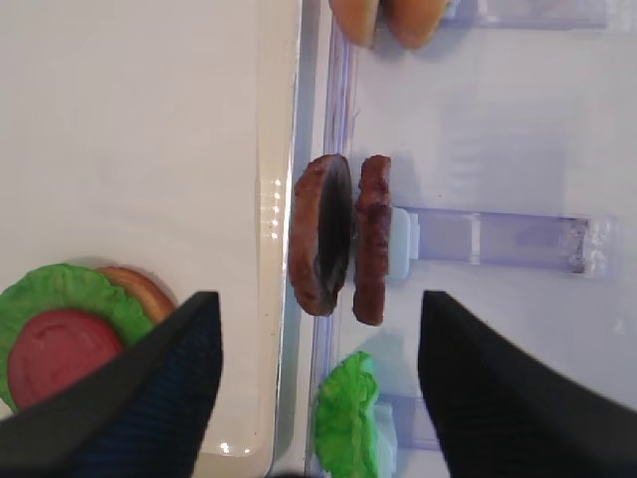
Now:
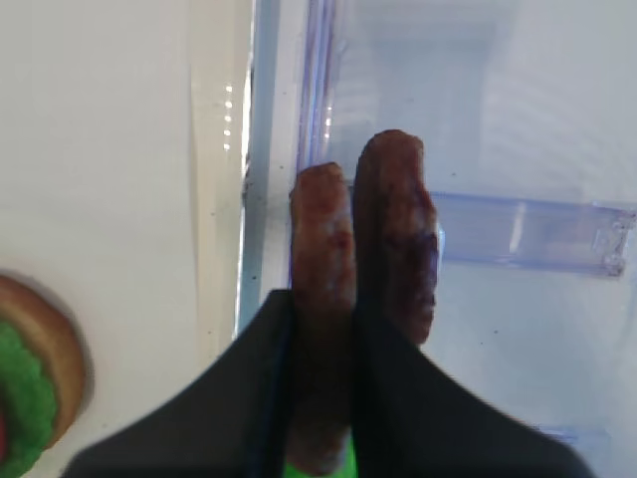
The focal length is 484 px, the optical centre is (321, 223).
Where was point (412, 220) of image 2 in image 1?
[372, 197]
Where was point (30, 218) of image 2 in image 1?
[154, 231]
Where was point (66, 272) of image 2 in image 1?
[173, 268]
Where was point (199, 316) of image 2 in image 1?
[259, 302]
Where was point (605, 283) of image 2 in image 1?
[573, 280]
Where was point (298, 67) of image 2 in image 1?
[325, 126]
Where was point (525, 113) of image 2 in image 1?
[487, 149]
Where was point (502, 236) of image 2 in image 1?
[481, 241]
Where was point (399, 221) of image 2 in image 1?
[365, 198]
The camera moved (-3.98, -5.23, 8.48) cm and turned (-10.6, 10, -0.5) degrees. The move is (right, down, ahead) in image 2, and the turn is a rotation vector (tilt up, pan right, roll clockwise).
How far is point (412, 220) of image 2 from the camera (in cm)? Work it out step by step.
Match in image 1: (372, 197)
Lens distortion: small
With the camera's turn undone = (372, 197) rotated by (10.6, -10, 0.5) degrees = (288, 105)
Shift in x = 288 - 412 = -124 px
Pixels from centre = 288 - 321 = -33 px
Depth = (focal length * move right - pixels from centre * move ahead) / shift = (484 * (-3.98) - (-33) * 8.48) / (-124) = (-1926.32 - (-279.84)) / (-124) = -1646.48 / (-124) = 13.3 cm
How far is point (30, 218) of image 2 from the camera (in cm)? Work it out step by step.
Match in image 1: (154, 231)
Lens distortion: small
With the camera's turn undone = (154, 231) rotated by (10.6, -10, 0.5) degrees = (49, 135)
Shift in y = 135 - 218 = -83 px
Pixels from centre = 135 - 223 = -88 px
Depth = (focal length * move down - pixels from centre * move ahead) / shift = (484 * (-5.23) - (-88) * 8.48) / (-83) = (-2531.32 - (-746.24)) / (-83) = -1785.08 / (-83) = 21.5 cm
